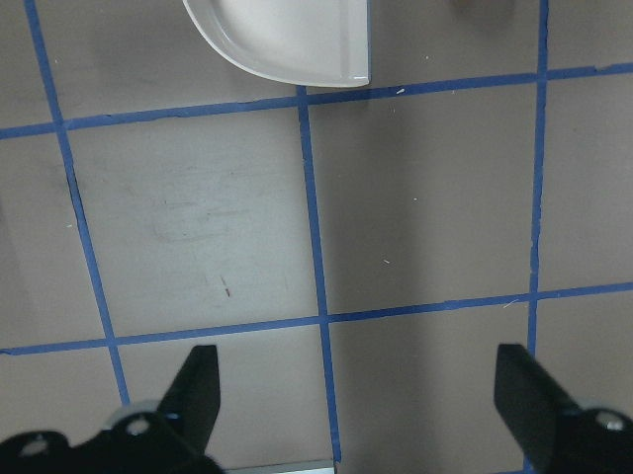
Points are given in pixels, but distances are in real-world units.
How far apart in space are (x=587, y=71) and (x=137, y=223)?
48.3 cm

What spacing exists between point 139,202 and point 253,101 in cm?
15.7

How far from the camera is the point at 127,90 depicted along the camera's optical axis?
446 millimetres

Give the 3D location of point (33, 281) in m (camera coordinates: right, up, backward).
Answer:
(-0.313, -0.049, -0.495)

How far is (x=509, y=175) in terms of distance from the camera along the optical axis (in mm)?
486

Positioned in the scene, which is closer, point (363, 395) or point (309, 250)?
point (309, 250)

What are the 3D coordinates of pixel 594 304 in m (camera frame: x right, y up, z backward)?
(0.312, -0.079, -0.533)

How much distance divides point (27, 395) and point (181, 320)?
0.208 m

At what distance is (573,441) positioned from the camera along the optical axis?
0.087m

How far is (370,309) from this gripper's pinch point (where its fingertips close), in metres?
0.367

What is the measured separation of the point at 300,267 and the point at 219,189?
11.9cm

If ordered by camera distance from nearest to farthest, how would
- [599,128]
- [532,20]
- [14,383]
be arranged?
[532,20] → [599,128] → [14,383]

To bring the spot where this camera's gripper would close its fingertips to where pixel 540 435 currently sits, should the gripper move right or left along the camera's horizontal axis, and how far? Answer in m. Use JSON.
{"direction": "right", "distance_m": 0.042}

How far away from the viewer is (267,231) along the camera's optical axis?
491 mm

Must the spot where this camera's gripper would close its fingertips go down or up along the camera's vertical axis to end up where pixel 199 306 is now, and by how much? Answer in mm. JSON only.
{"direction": "down", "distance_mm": 39}

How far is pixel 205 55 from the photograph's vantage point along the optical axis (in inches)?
17.36

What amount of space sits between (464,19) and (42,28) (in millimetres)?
397

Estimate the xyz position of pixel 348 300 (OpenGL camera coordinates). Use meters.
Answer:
(0.027, -0.072, -0.517)

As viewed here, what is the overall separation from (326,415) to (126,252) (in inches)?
11.79

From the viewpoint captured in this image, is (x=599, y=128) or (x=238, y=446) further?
(x=238, y=446)

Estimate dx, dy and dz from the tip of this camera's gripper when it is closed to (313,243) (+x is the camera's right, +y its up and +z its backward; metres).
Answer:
(-0.024, 0.031, -0.338)

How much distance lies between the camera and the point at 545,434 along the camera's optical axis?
111 millimetres

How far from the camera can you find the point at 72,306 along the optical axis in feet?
1.655

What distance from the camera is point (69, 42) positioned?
0.432 meters

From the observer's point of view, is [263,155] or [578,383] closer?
[263,155]

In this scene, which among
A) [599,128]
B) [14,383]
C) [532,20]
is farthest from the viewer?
[14,383]

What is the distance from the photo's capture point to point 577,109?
471 mm
